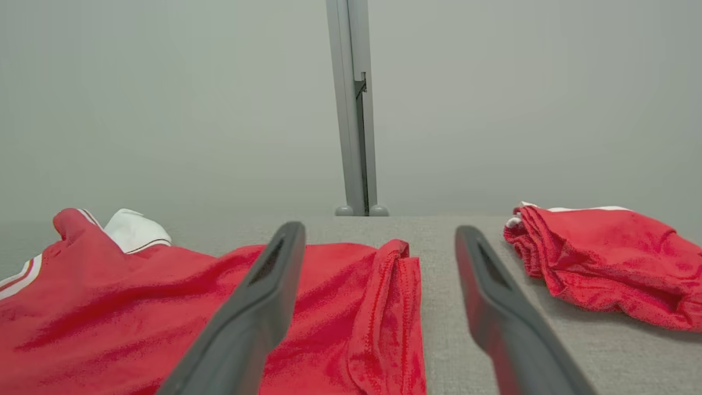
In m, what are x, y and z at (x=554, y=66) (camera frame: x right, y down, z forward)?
(0.341, -0.220, 0.625)

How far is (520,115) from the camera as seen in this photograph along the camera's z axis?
0.666 meters

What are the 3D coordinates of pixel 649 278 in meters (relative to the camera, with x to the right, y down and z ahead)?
(0.219, 0.059, 0.260)

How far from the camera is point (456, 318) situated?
289 mm

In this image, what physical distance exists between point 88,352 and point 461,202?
2.097 feet

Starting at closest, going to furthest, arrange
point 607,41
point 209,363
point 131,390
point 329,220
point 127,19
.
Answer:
point 209,363
point 131,390
point 329,220
point 607,41
point 127,19

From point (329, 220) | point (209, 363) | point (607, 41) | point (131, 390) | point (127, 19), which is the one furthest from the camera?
point (127, 19)

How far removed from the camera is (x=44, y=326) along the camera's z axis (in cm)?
29.4

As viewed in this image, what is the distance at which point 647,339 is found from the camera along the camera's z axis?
25.4cm

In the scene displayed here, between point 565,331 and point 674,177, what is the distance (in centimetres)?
60.2

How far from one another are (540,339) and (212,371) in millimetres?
60

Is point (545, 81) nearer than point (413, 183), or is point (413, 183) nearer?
point (545, 81)

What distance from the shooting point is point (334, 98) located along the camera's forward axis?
71.6 cm

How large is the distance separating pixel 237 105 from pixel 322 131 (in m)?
0.167

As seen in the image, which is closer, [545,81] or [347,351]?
[347,351]

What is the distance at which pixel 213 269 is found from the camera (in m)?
0.329

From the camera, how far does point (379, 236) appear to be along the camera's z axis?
42.8 cm

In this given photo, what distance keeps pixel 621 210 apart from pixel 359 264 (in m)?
0.273

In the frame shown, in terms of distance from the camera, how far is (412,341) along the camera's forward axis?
10.12 inches

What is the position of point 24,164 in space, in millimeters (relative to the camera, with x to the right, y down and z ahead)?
(-726, -73, 906)

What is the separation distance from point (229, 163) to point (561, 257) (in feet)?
2.217

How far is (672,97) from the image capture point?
0.606 metres

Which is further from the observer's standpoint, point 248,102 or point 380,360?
point 248,102
